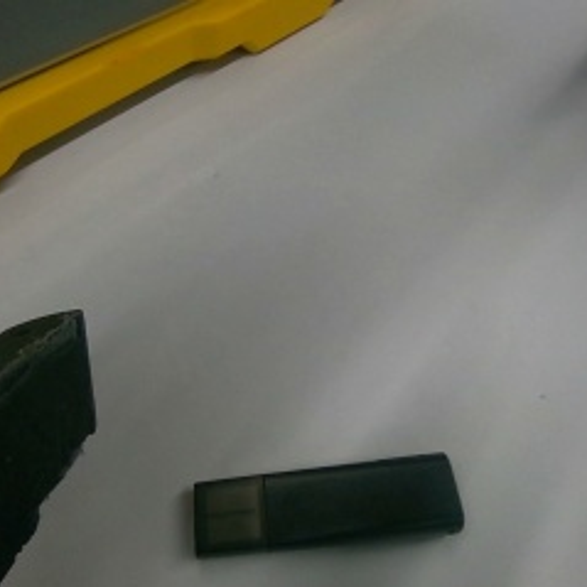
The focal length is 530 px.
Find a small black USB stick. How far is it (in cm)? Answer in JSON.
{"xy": [381, 497], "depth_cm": 12.2}
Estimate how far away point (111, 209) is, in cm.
17.4
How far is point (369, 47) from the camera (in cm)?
25.0
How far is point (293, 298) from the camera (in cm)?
16.2
